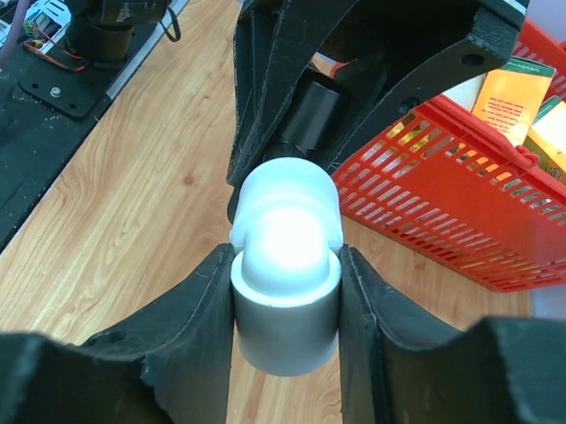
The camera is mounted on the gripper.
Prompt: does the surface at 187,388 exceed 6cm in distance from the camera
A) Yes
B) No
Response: A

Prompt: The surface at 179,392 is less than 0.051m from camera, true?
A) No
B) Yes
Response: A

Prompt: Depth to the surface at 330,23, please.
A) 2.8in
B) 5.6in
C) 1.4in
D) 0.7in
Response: B

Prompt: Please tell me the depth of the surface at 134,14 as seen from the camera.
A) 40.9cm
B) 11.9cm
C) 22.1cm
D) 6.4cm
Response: A

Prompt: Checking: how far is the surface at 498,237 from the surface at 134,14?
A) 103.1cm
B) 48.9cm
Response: B

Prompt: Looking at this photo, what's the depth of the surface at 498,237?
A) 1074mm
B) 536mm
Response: B

